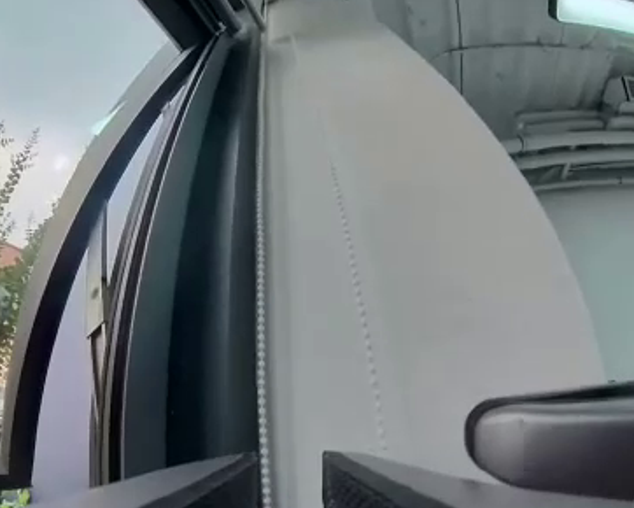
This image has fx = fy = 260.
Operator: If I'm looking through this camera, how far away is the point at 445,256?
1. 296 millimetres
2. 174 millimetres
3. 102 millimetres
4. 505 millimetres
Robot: 2
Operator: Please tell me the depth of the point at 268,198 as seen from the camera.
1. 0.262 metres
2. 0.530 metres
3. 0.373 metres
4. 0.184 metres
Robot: 1
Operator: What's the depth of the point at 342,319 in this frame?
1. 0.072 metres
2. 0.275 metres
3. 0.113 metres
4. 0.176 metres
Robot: 4
